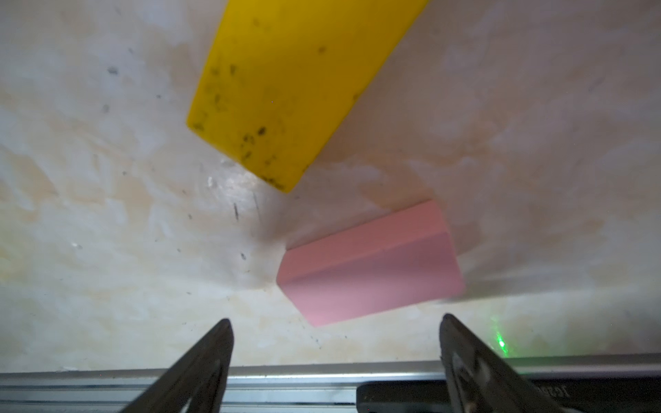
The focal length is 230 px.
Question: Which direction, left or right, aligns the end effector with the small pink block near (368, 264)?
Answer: Right, as far as I can tell.

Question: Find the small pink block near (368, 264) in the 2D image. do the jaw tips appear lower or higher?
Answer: The jaw tips are lower in the 2D image.

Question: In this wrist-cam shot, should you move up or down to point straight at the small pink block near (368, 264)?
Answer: Should be up.

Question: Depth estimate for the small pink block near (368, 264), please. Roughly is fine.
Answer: Somewhere near 0.08 m.

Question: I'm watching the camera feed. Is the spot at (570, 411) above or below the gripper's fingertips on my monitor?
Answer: In the frame, the spot at (570, 411) is below the gripper's fingertips.

